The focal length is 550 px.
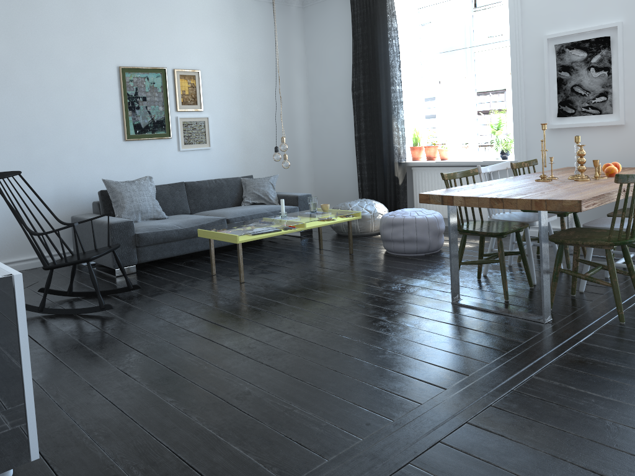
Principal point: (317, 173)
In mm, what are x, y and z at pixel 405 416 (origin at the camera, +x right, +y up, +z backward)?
(342, -951, -2129)

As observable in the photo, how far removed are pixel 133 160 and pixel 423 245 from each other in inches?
131

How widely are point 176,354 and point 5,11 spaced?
4086mm

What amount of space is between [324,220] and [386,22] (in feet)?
9.20

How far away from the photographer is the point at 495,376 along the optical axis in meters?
2.42

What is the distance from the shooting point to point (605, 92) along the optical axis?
488 cm

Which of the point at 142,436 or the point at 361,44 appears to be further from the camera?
the point at 361,44

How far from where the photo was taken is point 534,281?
12.5ft

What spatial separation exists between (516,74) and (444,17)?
153cm

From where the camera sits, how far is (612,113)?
4.85 metres

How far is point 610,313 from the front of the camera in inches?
124

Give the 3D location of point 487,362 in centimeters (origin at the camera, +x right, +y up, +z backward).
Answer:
(81, -90, -259)

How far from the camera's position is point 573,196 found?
9.53ft

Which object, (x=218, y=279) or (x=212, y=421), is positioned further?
(x=218, y=279)

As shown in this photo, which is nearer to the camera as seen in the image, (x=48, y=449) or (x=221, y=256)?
(x=48, y=449)

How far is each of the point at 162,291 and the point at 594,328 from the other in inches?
118

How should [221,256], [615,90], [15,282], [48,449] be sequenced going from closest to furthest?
[15,282]
[48,449]
[615,90]
[221,256]

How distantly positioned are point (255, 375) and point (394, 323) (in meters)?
0.96

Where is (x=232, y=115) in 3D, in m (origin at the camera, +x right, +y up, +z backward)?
(-1.08, 0.73, -6.96)

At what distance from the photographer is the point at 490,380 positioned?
7.82ft

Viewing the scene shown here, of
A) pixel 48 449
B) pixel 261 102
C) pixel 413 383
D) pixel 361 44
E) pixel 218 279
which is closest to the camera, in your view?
pixel 48 449

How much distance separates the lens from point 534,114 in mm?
5385

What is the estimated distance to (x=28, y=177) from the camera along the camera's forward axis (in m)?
5.37
